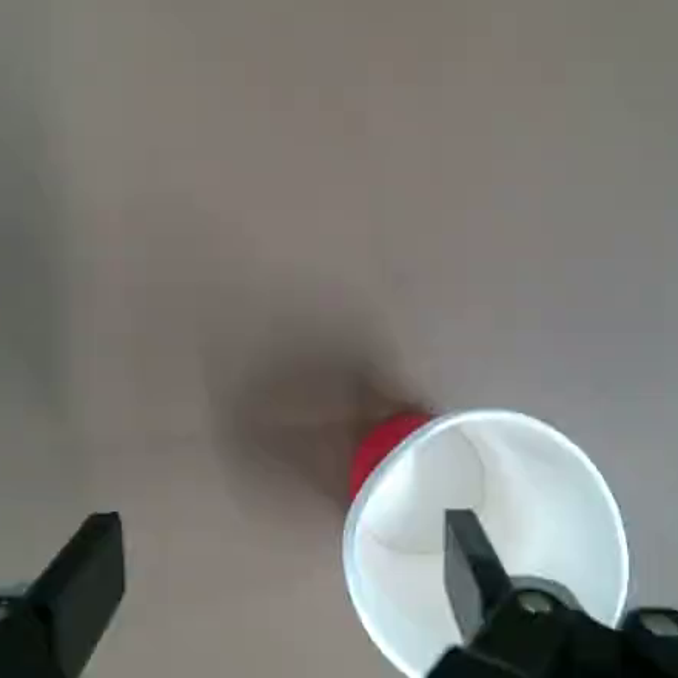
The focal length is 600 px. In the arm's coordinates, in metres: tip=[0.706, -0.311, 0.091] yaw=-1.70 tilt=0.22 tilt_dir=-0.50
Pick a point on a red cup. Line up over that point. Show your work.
Red cup: pixel (550, 504)
Where the gripper would land: (284, 469)
Offset right in the picture ≈ 0.086 m
Offset up in the picture ≈ -0.006 m
Picture right, in the arm's axes = (cos(yaw), sin(yaw)) = (cos(-1.70), sin(-1.70)) = (-0.129, -0.992)
Picture up, in the arm's axes = (-sin(yaw), cos(yaw)) = (0.992, -0.129)
Move = offset right · picture right + offset up · picture up = 0.086 · (-0.129, -0.992) + (-0.006) · (0.992, -0.129) = (-0.017, -0.085) m
Target = tip + move = (0.706, -0.311) + (-0.017, -0.085) = (0.689, -0.396) m
Distance to move = √((-0.017)² + (-0.085)²) = 0.087 m
Lined up already (within 0.02 m)? 0.087 ≥ 0.02, so no
